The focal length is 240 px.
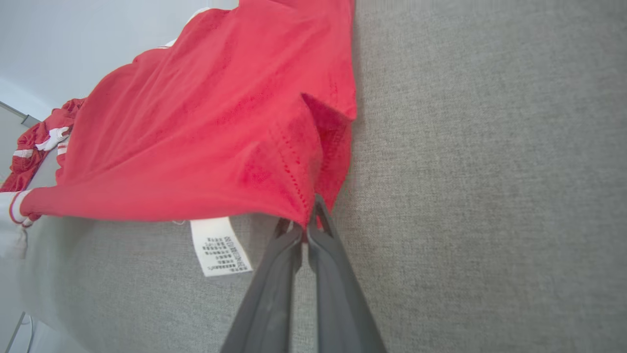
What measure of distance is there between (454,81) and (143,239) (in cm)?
24.5

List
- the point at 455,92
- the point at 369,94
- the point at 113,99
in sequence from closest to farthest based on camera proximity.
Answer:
the point at 455,92 → the point at 369,94 → the point at 113,99

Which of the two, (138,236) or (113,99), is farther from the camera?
(113,99)

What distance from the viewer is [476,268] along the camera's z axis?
0.305ft

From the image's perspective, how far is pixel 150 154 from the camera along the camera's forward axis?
0.214m

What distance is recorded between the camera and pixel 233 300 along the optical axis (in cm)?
13.5

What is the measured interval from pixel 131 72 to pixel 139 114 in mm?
144

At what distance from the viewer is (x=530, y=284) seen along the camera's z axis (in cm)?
8.3

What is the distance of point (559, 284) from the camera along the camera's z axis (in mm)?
79

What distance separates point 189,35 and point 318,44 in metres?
0.228

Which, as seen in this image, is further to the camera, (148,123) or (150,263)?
(148,123)

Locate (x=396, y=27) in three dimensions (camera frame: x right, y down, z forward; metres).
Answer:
(0.059, -0.117, 0.167)

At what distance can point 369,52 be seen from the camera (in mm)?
167

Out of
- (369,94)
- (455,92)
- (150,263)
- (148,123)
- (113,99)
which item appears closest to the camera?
(455,92)

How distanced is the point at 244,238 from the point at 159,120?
17.6 centimetres

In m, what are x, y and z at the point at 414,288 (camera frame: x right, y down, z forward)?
(0.042, 0.040, 0.099)

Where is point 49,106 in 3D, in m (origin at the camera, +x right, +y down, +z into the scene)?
(-1.068, -0.350, 0.915)

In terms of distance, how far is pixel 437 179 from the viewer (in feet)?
0.371

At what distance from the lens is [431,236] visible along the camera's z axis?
0.104 meters

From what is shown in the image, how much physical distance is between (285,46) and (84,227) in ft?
0.912

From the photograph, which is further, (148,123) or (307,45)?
(148,123)

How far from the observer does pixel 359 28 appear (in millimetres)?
184

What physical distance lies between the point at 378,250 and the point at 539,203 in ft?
0.218
